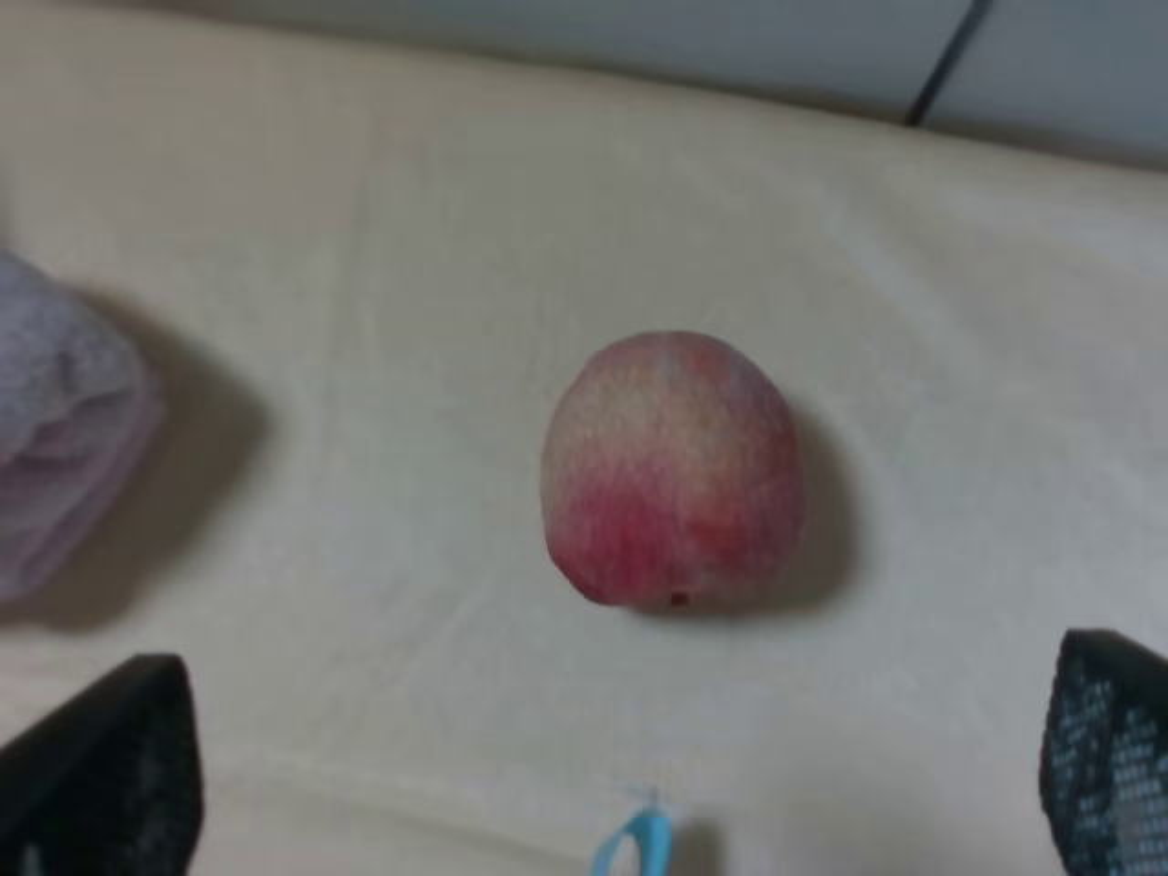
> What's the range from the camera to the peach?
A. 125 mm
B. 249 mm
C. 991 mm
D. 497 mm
B
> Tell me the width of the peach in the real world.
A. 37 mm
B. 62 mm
B
